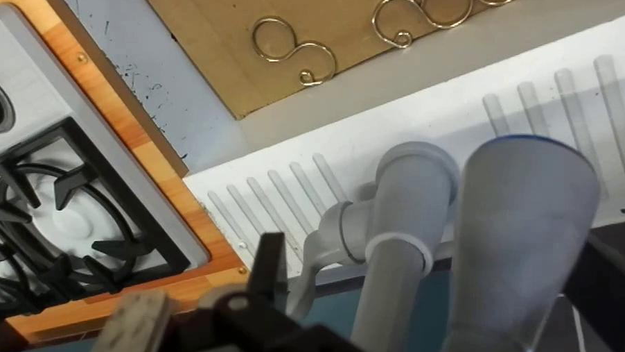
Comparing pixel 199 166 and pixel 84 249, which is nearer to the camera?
pixel 199 166

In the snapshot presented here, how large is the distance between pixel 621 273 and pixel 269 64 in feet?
1.080

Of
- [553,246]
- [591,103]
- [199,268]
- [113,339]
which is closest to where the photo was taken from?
[113,339]

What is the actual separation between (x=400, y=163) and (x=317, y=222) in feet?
0.295

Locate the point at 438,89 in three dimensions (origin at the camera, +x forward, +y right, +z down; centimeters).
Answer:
(26.8, 6.7, -4.6)

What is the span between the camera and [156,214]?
15.00 inches

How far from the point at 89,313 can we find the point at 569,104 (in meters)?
0.439

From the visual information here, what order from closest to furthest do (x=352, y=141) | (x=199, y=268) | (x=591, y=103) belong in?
1. (x=591, y=103)
2. (x=352, y=141)
3. (x=199, y=268)

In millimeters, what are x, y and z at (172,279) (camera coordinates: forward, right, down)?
(425, -116, 86)

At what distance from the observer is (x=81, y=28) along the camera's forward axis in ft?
1.147

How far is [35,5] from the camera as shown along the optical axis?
0.337 meters

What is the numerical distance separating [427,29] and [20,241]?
362 mm

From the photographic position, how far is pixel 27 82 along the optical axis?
35.3 centimetres

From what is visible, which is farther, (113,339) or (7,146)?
(7,146)

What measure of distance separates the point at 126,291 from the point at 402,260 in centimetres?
29.1

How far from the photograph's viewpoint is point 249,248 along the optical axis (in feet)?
1.258

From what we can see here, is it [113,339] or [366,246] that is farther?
[366,246]

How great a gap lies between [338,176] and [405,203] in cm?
7.0

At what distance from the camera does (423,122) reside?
0.920 ft

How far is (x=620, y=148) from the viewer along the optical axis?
9.81 inches

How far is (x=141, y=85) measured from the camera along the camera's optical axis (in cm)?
38.0

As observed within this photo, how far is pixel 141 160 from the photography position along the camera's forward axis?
380 millimetres

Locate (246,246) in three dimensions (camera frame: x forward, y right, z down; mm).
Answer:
(383, -49, 53)
